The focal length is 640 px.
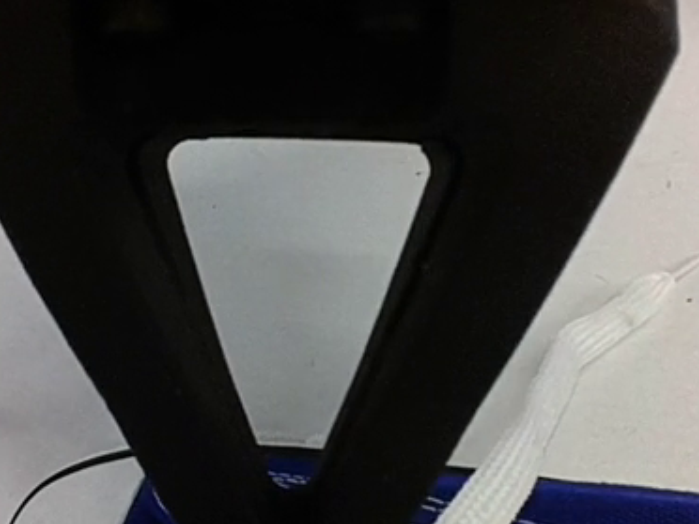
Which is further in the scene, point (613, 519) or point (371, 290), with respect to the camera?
point (371, 290)

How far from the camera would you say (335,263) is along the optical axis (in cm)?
22.3

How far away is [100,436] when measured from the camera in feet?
0.700

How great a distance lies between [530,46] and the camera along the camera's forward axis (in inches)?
1.85

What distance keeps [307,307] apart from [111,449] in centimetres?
8.6

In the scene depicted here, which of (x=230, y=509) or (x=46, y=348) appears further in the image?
(x=46, y=348)

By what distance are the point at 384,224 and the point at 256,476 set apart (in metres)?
0.162

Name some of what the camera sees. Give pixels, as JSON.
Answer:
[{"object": "white lace", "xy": [559, 389]}]

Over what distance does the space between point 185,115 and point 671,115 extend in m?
0.211

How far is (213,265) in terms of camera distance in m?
0.244

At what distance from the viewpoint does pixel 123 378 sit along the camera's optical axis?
0.194ft

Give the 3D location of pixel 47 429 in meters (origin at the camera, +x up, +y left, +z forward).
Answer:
(-0.065, 0.117, 0.223)

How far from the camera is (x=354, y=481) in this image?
6.6 cm

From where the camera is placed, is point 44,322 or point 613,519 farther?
point 44,322

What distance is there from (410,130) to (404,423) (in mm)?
29

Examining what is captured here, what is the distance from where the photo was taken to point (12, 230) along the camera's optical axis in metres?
0.052

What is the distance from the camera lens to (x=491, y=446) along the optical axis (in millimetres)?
167

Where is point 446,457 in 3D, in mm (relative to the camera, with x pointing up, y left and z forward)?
(-21, -10, 66)
